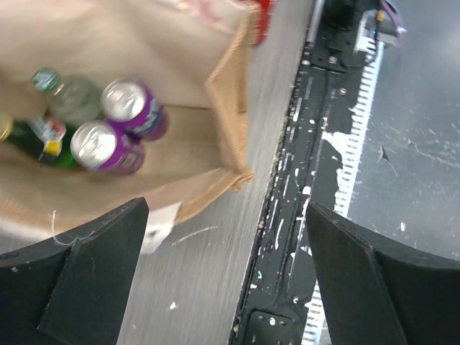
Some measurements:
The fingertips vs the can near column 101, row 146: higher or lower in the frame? The fingertips are lower in the frame.
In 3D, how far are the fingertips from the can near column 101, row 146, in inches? About 10.2 inches from the can near column 101, row 146.
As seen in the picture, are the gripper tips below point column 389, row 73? Yes.
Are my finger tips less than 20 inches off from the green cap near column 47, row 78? Yes.
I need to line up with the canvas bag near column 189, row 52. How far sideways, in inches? Just about 1.7 inches to the left.
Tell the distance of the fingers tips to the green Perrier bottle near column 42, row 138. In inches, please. 11.6 inches, roughly.
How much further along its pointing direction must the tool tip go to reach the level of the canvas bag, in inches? Estimated 8.5 inches.
